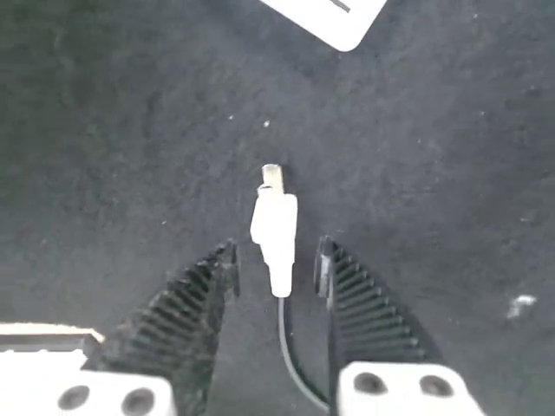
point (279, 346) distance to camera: 17 cm
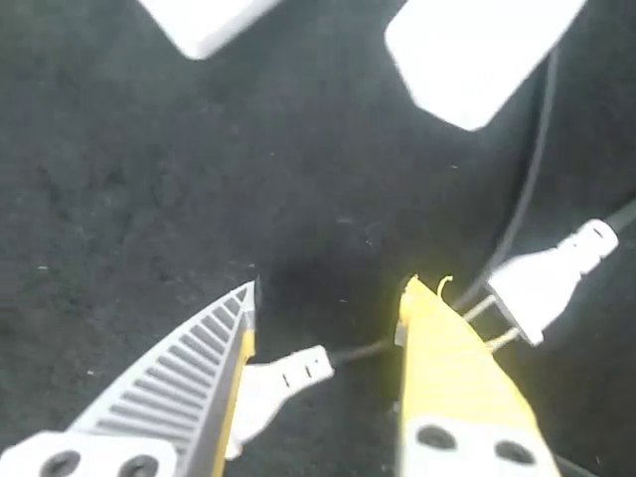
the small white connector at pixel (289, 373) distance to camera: 14 cm
